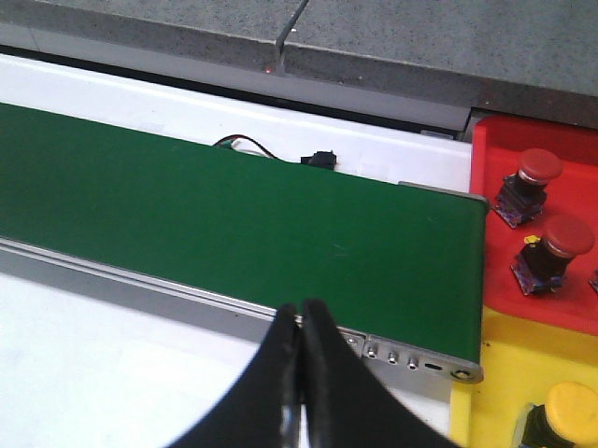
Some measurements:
Please estimate how far the yellow tray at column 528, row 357 lies ahead of the gripper tips along its pointing axis.
Answer: 0.217m
Should the end effector go left or right so it's aligned with the yellow tray?
Answer: Right
How far left or right of the fingertips is the red button at column 538, row 163?
Answer: Right: 0.211m
Along the viewing direction, how far away is the red button at column 538, row 163?
Answer: 0.414m
